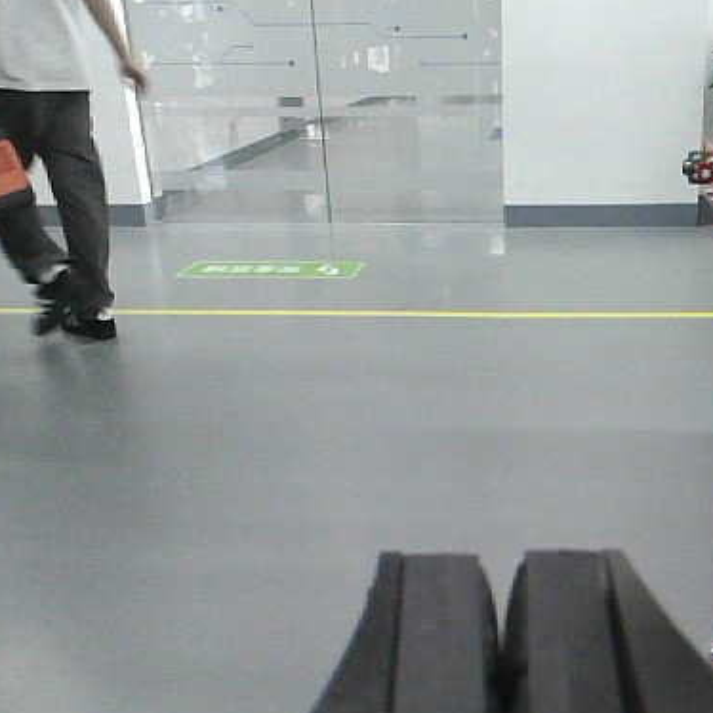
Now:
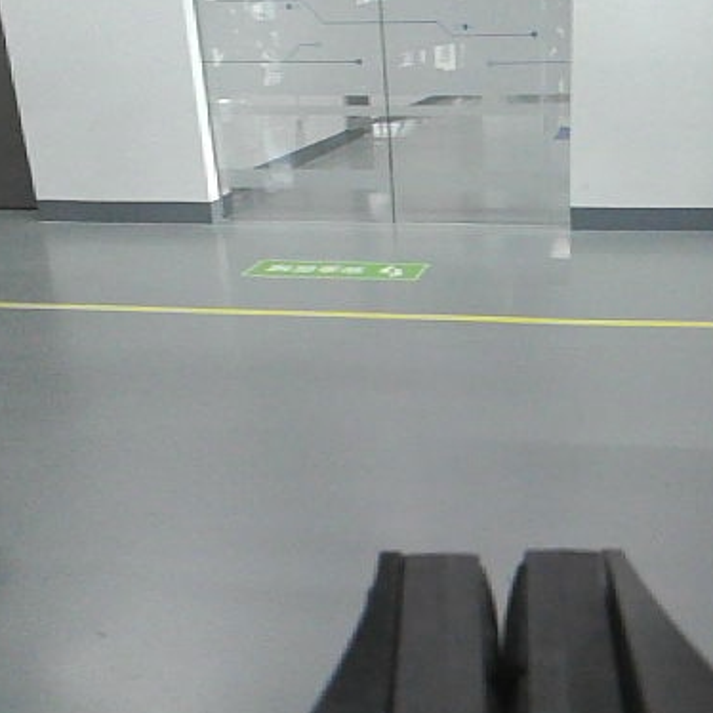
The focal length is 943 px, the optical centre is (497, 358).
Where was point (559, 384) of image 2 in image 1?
[493, 373]
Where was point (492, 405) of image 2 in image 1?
[429, 395]
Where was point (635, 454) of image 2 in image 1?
[566, 437]
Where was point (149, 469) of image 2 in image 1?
[89, 465]
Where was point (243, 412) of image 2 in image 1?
[181, 408]
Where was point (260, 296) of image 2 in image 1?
[196, 296]
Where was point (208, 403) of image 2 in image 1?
[146, 400]
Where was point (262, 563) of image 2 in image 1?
[204, 549]
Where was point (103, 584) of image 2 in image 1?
[46, 574]
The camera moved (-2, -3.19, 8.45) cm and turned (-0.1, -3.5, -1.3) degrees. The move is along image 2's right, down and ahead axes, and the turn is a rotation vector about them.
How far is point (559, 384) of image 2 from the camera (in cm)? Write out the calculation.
Same point in image 1: (493, 373)
Lens distortion: small
With the camera's turn undone = (493, 373) rotated by (0.1, 3.5, 1.3) degrees = (550, 372)
Shift in y = 372 - 384 = -12 px
Pixels from centre = 372 - 358 = 14 px
Depth = (focal length × move down - pixels from centre × move ahead) / shift = (943 × (-3.19) - 14 × 8.45) / (-12) = (-3008.17 - 118.3) / (-12) = -3126.47 / (-12) = 260.5 cm
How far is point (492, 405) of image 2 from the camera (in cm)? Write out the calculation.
Same point in image 1: (429, 395)
Lens distortion: small
With the camera's turn undone = (429, 395) rotated by (0.1, 3.5, 1.3) degrees = (486, 392)
Shift in y = 392 - 405 = -13 px
Pixels from centre = 392 - 358 = 34 px
Depth = (focal length × move down - pixels from centre × move ahead) / shift = (943 × (-3.19) - 34 × 8.45) / (-13) = (-3008.17 - 287.3) / (-13) = -3295.47 / (-13) = 253.5 cm
